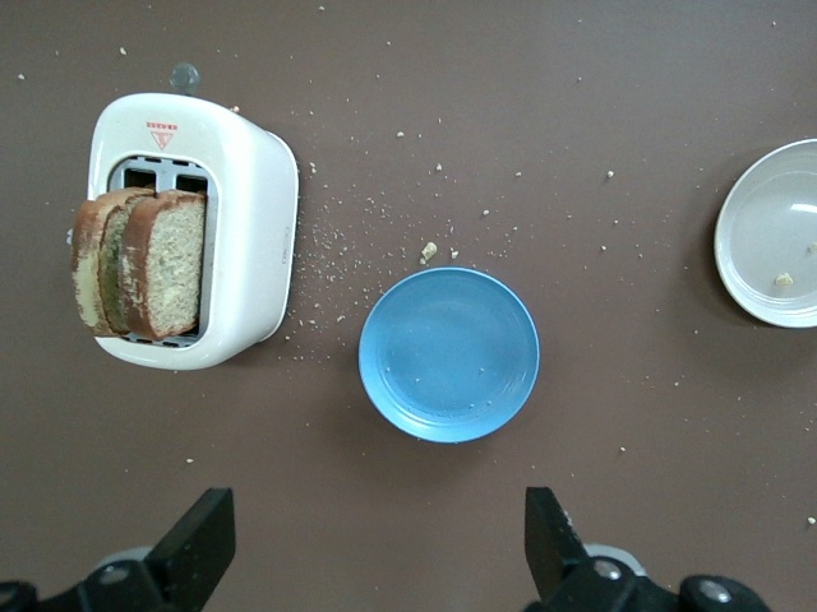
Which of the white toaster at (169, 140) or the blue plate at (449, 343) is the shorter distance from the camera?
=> Closer: the white toaster
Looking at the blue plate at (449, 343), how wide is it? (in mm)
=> Somewhere near 197 mm.
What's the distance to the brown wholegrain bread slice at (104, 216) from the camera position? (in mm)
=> Its depth is about 329 mm.
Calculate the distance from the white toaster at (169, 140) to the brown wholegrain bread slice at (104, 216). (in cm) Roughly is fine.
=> The distance is about 9 cm.
